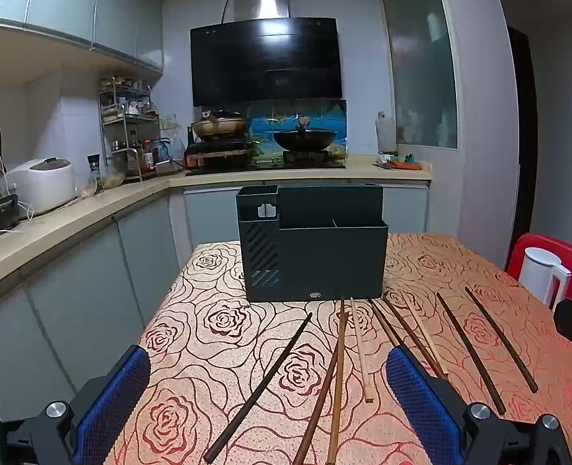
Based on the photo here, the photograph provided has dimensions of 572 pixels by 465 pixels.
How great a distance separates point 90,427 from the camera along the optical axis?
0.052m

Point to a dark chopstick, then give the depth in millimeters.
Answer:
[262, 385], 267 millimeters

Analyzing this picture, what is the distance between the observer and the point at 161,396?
24.9 cm

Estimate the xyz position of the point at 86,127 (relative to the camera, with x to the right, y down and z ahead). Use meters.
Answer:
(-0.938, -0.543, 1.117)

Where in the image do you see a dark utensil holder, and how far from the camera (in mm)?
(313, 247), 405 mm

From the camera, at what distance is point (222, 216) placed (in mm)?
1301

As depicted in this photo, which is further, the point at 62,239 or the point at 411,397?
the point at 62,239

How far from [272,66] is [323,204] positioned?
4.586ft

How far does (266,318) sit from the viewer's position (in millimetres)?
393

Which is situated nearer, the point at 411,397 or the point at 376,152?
the point at 411,397

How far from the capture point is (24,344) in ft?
1.302

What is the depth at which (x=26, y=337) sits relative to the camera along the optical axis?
40.7 centimetres

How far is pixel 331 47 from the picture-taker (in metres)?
1.441

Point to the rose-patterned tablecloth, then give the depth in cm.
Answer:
(181, 409), 23.4 cm

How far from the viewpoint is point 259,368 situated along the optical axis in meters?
0.297

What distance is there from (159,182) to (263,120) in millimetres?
800

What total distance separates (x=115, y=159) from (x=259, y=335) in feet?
4.581

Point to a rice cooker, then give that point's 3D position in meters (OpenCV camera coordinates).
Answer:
[40,185], at (-0.868, -0.203, 0.774)

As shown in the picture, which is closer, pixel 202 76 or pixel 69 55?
pixel 69 55

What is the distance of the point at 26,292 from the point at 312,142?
4.204ft

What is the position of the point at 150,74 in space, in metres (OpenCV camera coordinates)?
(-0.800, -0.998, 1.482)
